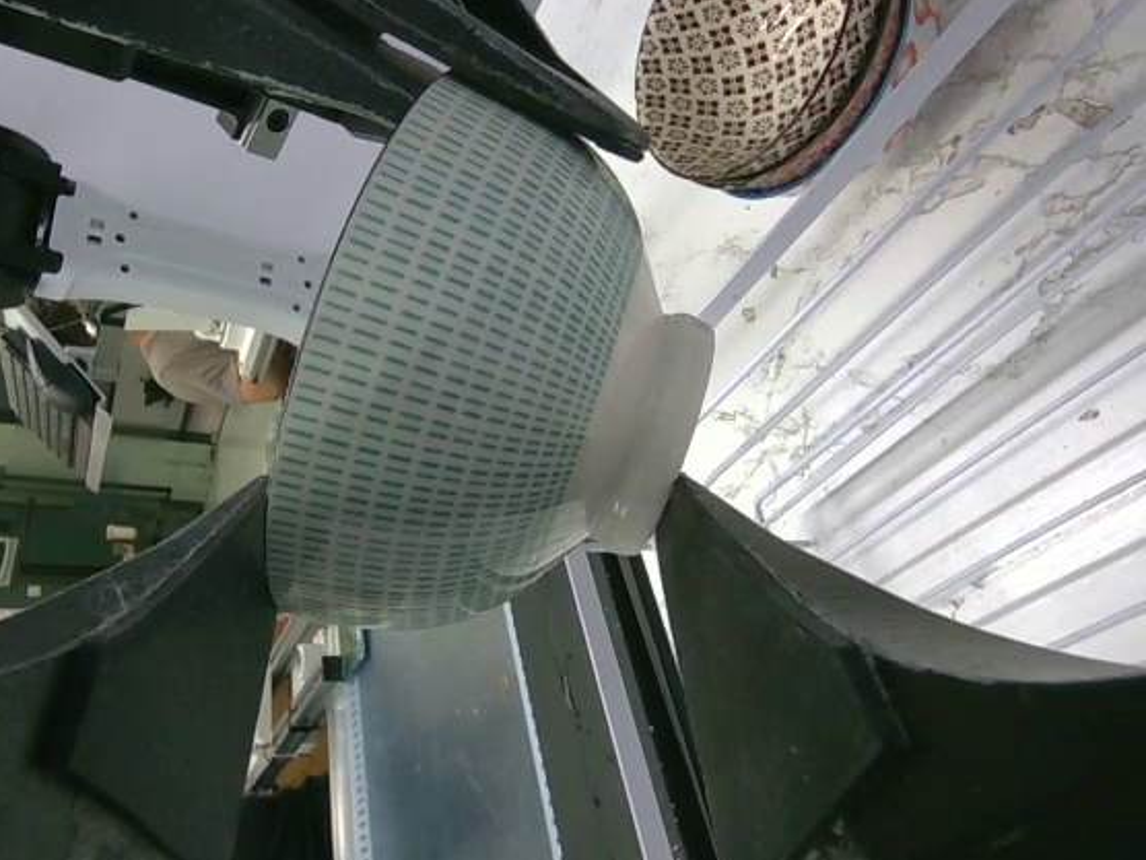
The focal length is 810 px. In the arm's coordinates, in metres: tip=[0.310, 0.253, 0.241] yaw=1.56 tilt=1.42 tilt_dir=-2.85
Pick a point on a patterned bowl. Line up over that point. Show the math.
Patterned bowl: pixel (759, 29)
Where the gripper would land: (1126, 569)
Gap right in the image ≈ -0.026 m
Gap up in the image ≈ 0.198 m
Image right, in the arm's axes = (cos(yaw), sin(yaw)) = (cos(1.56), sin(1.56)) = (0.011, 1.000)
Image up, in the arm's axes = (-sin(yaw), cos(yaw)) = (-1.000, 0.011)
Move = gap right * image right + gap up * image up = -0.026 * (0.011, 1.000) + 0.198 * (-1.000, 0.011) = (-0.198, -0.024) m
Target = tip + move = (0.310, 0.253) + (-0.198, -0.024) = (0.112, 0.229) m
Length of the move = sqrt((-0.198)^2 + (-0.024)^2) = 0.199 m
Lined up before the move (within 0.02 m)? 0.199 >= 0.02, so no
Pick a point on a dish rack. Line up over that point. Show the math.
Dish rack: pixel (932, 425)
Where the gripper would land: (1126, 569)
Gap right in the image ≈ -0.052 m
Gap up in the image ≈ 0.062 m
Image right, in the arm's axes = (cos(yaw), sin(yaw)) = (cos(1.56), sin(1.56)) = (0.011, 1.000)
Image up, in the arm's axes = (-sin(yaw), cos(yaw)) = (-1.000, 0.011)
Move = gap right * image right + gap up * image up = -0.052 * (0.011, 1.000) + 0.062 * (-1.000, 0.011) = (-0.063, -0.051) m
Target = tip + move = (0.310, 0.253) + (-0.063, -0.051) = (0.247, 0.202) m
Length of the move = sqrt((-0.063)^2 + (-0.051)^2) = 0.081 m
Lined up before the move (within 0.02 m)? 0.081 >= 0.02, so no
